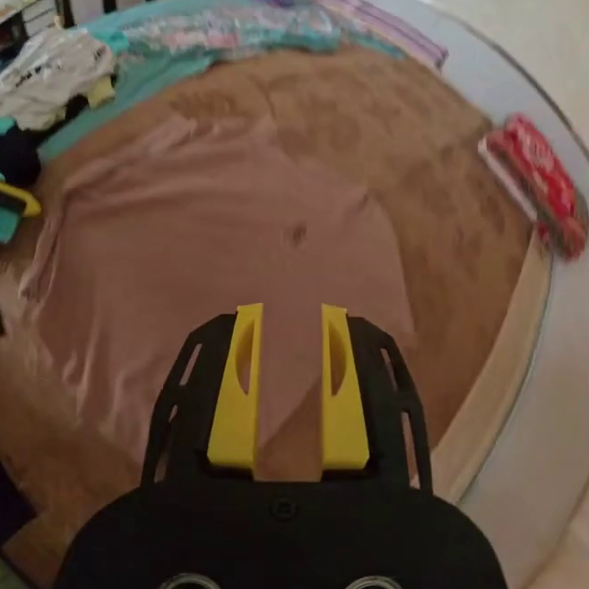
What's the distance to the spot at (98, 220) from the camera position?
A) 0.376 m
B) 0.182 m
A) 0.376 m
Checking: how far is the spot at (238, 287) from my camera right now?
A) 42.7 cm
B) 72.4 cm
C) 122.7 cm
A) 42.7 cm
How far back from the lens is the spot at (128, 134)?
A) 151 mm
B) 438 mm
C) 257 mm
B) 438 mm
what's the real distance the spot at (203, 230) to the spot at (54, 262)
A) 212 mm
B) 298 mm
B) 298 mm
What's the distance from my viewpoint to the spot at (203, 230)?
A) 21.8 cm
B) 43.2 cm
B) 43.2 cm
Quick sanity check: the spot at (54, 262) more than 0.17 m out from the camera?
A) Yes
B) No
A) Yes
